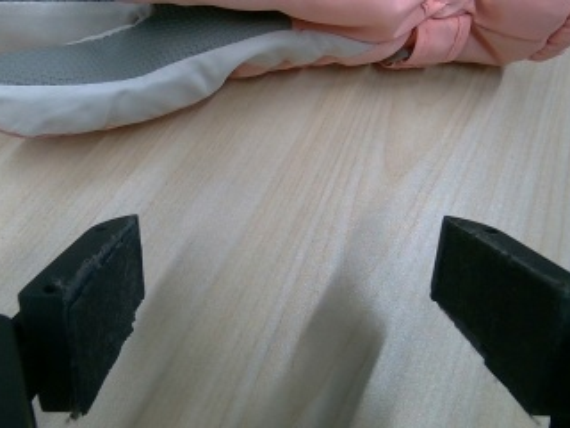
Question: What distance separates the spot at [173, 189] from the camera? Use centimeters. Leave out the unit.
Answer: 12.4

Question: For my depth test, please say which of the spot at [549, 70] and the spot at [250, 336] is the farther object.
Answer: spot at [549, 70]

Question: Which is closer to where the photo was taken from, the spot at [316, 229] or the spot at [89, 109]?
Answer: spot at [89, 109]

